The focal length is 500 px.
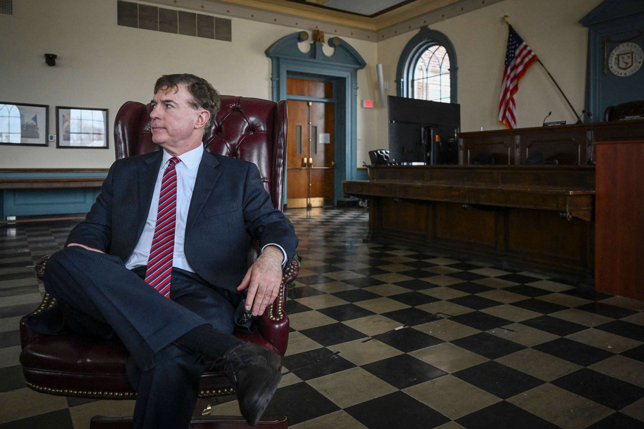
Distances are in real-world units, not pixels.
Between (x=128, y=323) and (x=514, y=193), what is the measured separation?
3.39 m

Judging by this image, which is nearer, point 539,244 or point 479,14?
point 539,244

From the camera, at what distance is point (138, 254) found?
1.66 meters

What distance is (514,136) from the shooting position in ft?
21.7

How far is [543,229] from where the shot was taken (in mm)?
4201

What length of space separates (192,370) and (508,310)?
8.12 feet

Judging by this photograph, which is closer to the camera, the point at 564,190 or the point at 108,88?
the point at 564,190

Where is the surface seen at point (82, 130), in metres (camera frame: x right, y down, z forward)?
(-3.77, -1.32, 7.92)

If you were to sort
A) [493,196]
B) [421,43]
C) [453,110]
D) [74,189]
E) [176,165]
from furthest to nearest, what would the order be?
1. [421,43]
2. [74,189]
3. [453,110]
4. [493,196]
5. [176,165]

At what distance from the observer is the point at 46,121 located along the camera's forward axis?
7.64 metres

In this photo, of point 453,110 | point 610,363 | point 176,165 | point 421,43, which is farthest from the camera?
point 421,43

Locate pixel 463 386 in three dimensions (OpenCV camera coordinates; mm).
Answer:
(588, 716, 2096)

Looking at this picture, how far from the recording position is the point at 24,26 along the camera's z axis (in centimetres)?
735

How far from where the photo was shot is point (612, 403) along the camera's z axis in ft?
6.36

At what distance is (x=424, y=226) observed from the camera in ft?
17.8

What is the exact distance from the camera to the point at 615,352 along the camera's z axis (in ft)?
8.08

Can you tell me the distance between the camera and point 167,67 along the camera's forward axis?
849 cm

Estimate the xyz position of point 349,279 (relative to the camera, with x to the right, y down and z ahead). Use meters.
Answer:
(0.23, 0.53, 4.11)

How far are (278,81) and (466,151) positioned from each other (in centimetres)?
397

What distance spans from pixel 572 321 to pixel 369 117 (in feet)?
27.3

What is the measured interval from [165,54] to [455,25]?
5033mm

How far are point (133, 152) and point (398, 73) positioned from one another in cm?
859

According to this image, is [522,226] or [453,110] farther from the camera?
[453,110]
